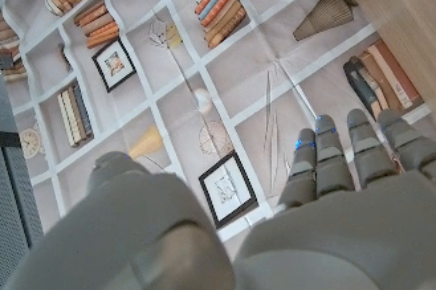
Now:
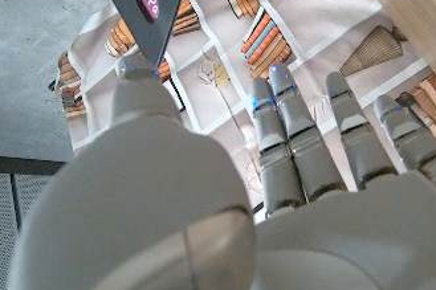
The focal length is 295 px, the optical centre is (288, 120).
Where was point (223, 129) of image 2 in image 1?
[175, 93]
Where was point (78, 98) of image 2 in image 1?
[18, 60]
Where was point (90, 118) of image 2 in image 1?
[32, 82]
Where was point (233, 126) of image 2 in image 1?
[187, 90]
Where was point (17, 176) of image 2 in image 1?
out of view
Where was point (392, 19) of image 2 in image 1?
out of view
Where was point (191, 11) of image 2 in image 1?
out of view
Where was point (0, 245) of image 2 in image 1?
out of view
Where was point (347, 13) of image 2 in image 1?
out of view
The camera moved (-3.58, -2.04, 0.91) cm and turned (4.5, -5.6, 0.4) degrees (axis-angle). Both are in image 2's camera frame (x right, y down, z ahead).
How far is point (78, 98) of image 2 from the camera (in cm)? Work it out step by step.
Match in image 1: (18, 60)
Lens distortion: small, but non-square pixels can throw off triangulation
Estimated depth: about 90.8 cm
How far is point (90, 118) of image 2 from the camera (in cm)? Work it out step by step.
Match in image 1: (32, 82)
Lens distortion: small
Without the rotation = (32, 82) rotated by (-4.5, 5.6, -0.4) degrees = (80, 109)
Shift in x = 80 - 90 = -10 px
Pixels from centre = 80 - 288 = -208 px
Depth = (focal length * move right - pixels from centre * move ahead) / shift = (295 * (-3.58) - (-208) * 0.91) / (-10) = (-1056.1 - (-189.28)) / (-10) = -866.82 / (-10) = 86.7 cm
